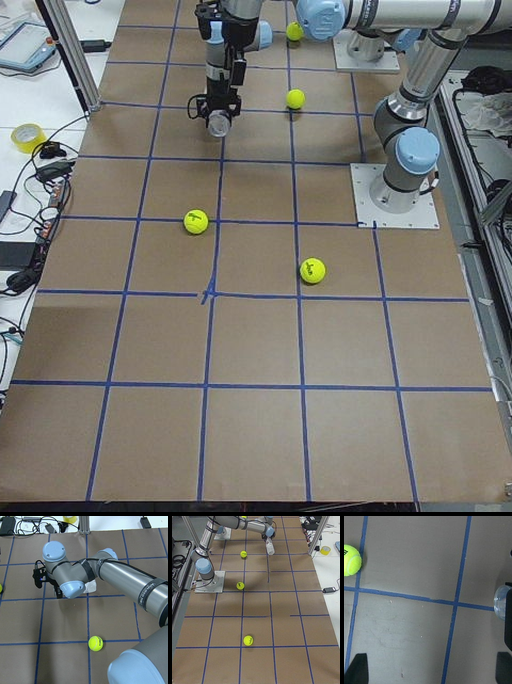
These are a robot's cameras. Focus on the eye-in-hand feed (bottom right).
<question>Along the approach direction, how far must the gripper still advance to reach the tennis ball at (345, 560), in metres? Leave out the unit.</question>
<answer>0.295</answer>
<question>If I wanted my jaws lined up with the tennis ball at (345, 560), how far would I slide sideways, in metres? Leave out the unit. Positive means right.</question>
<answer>-0.164</answer>
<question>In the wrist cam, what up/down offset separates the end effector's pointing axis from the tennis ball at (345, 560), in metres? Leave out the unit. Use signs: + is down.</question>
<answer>-0.072</answer>
